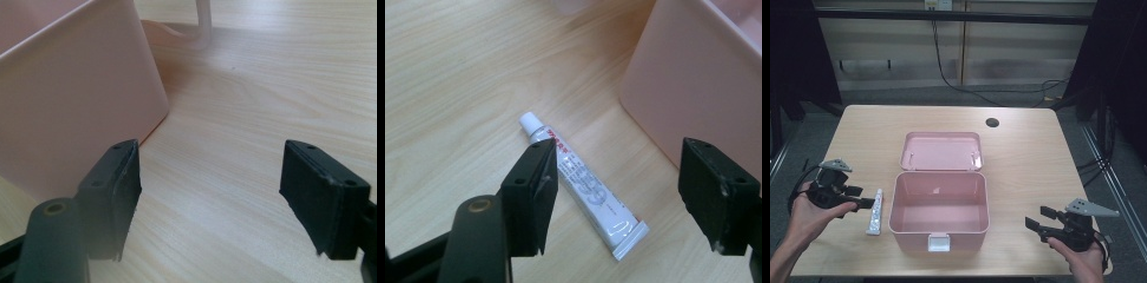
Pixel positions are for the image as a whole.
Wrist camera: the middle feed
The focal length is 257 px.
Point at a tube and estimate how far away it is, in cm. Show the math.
Location: (586, 189)
Edges: (546, 126), (633, 245)
Span in the image = √((633 − 546)² + (245 − 126)²) = 147 px
Physical span ≈ 10.8 cm
Distance = focal length × physical span ÷ span in the image = 257 × 10.8 ÷ 147 = 18.9 cm
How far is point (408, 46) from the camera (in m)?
0.21
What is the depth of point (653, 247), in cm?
19.6
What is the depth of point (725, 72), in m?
0.12
